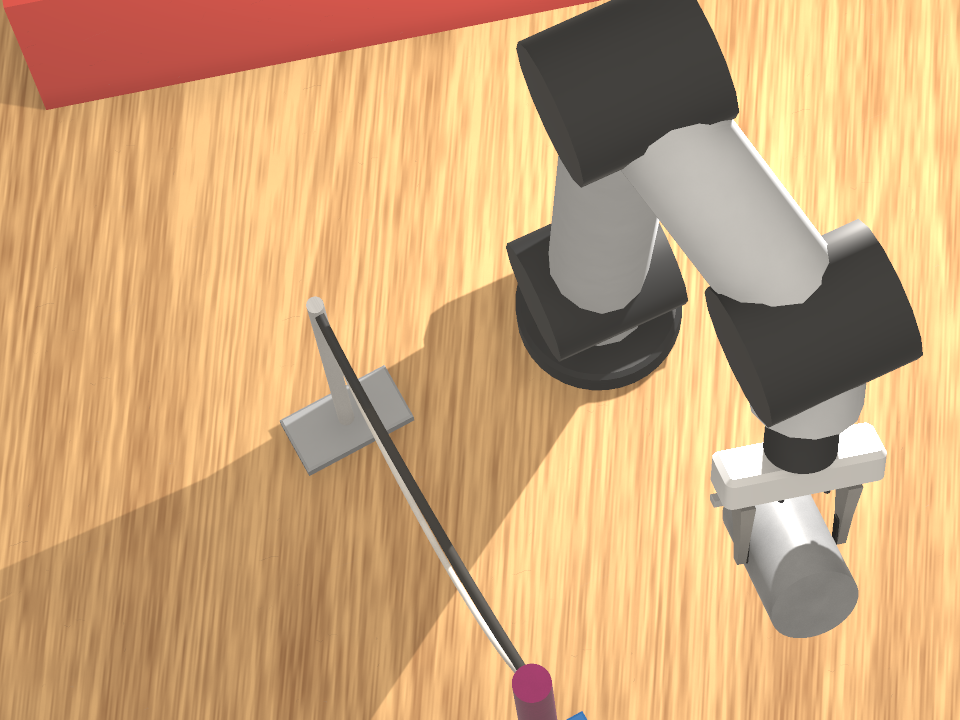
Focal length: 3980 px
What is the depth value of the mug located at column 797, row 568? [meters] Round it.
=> approximately 2.8 m
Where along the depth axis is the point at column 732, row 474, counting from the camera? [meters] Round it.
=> approximately 2.7 m
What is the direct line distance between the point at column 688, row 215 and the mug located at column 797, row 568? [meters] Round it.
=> approximately 0.3 m
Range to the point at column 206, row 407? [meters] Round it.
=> approximately 3.3 m
